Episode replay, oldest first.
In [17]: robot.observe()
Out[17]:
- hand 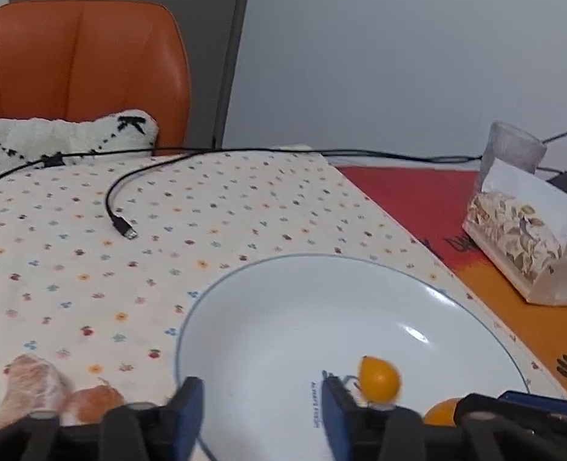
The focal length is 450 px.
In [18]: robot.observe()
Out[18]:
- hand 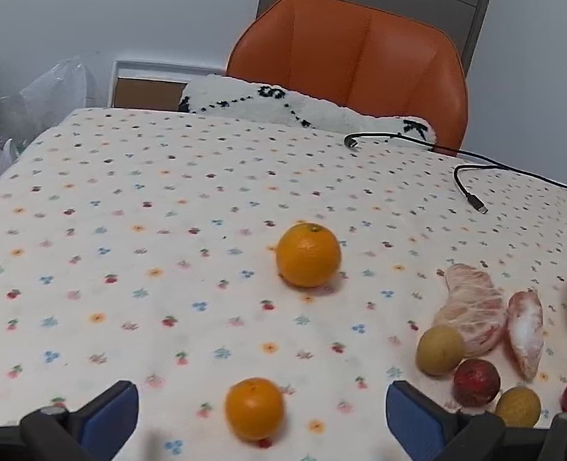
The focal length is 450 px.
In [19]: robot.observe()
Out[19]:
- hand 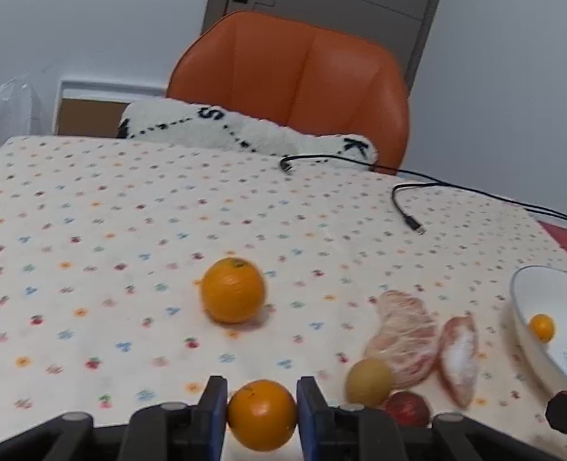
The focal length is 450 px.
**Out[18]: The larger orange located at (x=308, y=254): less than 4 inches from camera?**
no

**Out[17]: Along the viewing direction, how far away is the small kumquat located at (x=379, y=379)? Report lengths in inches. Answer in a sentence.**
Seen from the camera, the small kumquat located at (x=379, y=379) lies at a depth of 9.1 inches.

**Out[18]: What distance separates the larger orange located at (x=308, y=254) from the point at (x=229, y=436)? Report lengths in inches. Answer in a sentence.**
The 3D distance between the larger orange located at (x=308, y=254) and the point at (x=229, y=436) comes to 4.5 inches.

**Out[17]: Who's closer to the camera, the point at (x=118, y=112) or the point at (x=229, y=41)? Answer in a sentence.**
Of the point at (x=118, y=112) and the point at (x=229, y=41), the lower depth value goes to the point at (x=118, y=112).

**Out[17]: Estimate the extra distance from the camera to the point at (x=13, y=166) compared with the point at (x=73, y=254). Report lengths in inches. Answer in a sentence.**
The depth gap between the point at (x=73, y=254) and the farther point at (x=13, y=166) is 12.1 inches.

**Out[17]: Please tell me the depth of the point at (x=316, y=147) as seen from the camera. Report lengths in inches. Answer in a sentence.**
The picture puts the point at (x=316, y=147) at a depth of 54.2 inches.

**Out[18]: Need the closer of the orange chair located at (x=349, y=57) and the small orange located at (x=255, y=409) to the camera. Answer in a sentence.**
Depth-wise, of the orange chair located at (x=349, y=57) and the small orange located at (x=255, y=409), the nearer is the small orange.

